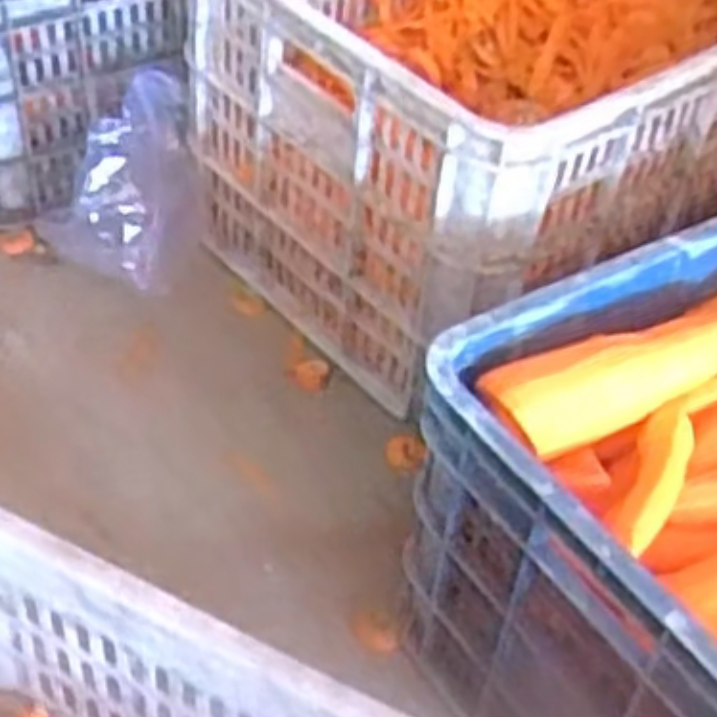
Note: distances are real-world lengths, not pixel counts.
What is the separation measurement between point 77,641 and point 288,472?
0.414 m

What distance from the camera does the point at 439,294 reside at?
3.118 feet

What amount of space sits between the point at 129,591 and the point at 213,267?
63.2 centimetres

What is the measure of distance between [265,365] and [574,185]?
13.72 inches

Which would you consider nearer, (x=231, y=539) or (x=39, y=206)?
(x=231, y=539)

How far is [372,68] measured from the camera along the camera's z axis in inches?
35.41

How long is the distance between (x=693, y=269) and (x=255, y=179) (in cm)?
42.0

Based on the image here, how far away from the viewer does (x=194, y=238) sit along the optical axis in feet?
3.868

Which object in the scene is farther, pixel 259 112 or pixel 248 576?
pixel 259 112

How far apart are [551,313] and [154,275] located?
0.450 metres

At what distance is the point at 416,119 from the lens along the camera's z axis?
882mm

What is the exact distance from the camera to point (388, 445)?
1.027 meters

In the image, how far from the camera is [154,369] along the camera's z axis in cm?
109.8

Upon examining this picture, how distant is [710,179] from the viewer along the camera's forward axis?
1.065 m

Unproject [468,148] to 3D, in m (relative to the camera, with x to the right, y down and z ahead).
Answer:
(0.077, -0.148, 0.853)

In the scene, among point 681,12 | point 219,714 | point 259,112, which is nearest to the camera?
point 219,714

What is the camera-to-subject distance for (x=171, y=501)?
98.2cm

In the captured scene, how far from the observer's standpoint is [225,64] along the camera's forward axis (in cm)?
107.5

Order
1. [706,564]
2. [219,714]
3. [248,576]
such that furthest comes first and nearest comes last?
[248,576] > [706,564] > [219,714]

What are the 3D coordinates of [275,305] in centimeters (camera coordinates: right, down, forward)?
(-8.0, -5.0, 114.7)

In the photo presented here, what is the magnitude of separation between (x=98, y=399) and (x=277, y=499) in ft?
0.641

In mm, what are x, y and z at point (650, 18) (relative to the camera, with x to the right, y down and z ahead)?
(284, -331, 1191)

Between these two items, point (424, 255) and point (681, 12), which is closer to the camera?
point (424, 255)
